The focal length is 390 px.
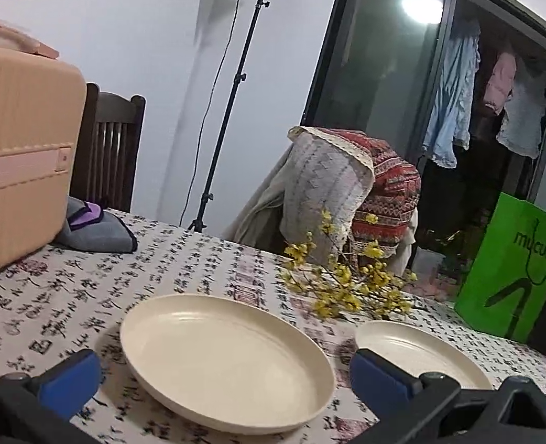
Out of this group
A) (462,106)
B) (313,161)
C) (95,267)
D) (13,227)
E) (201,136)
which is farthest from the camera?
(462,106)

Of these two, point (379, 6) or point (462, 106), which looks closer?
point (379, 6)

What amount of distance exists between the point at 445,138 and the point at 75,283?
8.989 feet

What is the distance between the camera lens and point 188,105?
1.799 metres

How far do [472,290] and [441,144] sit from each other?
2164mm

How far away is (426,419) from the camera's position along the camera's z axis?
0.074m

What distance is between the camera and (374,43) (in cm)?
201.3

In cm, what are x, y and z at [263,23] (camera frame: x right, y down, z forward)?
(-2.1, -98.9, 177.4)

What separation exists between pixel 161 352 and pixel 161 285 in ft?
0.477

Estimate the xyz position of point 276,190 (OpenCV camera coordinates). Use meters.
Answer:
(0.013, -0.105, 1.285)

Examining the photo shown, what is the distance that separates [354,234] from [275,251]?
0.954 ft

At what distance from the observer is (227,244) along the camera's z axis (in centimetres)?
72.7

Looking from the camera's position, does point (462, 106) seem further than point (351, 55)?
Yes

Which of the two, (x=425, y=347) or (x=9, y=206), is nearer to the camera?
(x=9, y=206)

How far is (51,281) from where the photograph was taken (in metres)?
0.379

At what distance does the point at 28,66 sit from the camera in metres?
0.299

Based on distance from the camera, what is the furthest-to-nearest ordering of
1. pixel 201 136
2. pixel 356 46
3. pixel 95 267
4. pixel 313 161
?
1. pixel 356 46
2. pixel 201 136
3. pixel 313 161
4. pixel 95 267

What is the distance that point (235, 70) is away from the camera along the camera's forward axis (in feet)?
5.773

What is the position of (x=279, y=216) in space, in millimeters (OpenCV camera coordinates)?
(22, -18, 1303)

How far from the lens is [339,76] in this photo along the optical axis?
2045mm

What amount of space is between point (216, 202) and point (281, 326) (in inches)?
60.62

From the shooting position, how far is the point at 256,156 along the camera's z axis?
190.7 cm

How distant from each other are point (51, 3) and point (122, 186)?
65.6 cm
